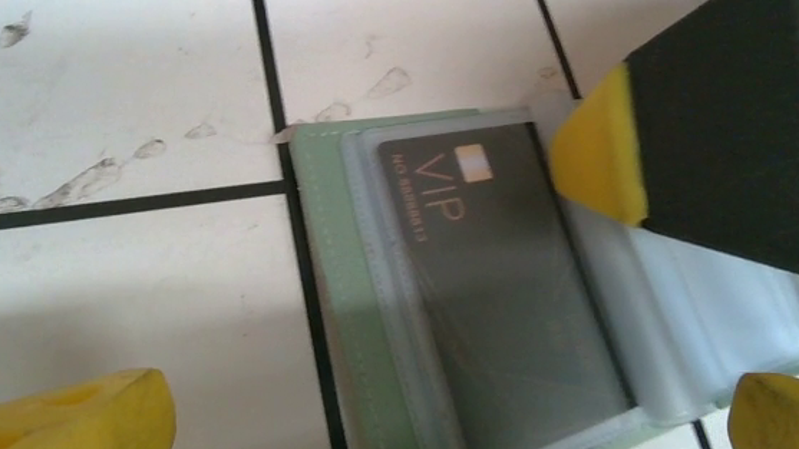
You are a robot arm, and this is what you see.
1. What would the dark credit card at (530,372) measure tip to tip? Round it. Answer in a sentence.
I make the dark credit card at (530,372) about 9 cm.
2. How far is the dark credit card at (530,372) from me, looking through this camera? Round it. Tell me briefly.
Close to 15 cm.
